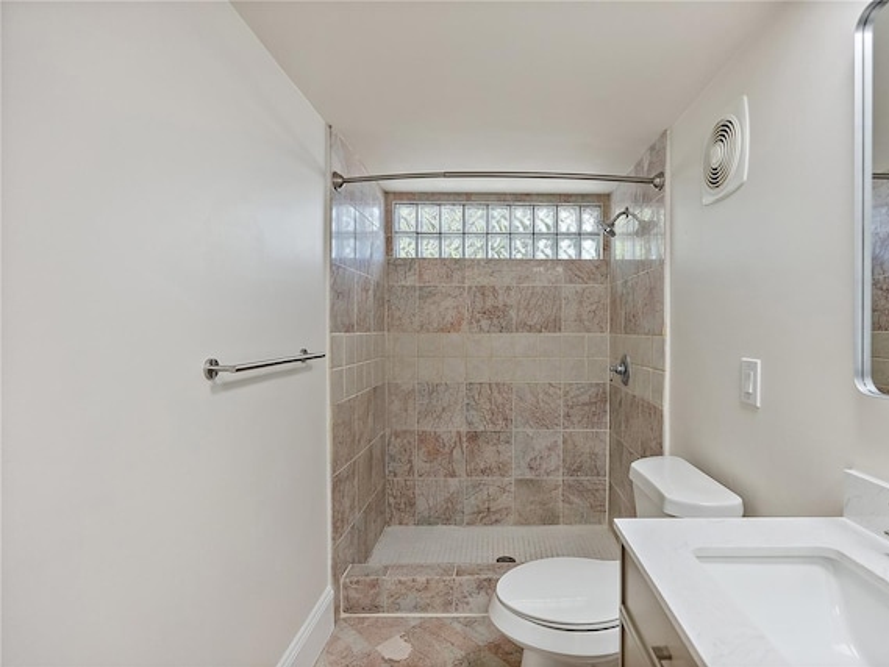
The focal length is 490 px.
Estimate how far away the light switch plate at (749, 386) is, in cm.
138.3
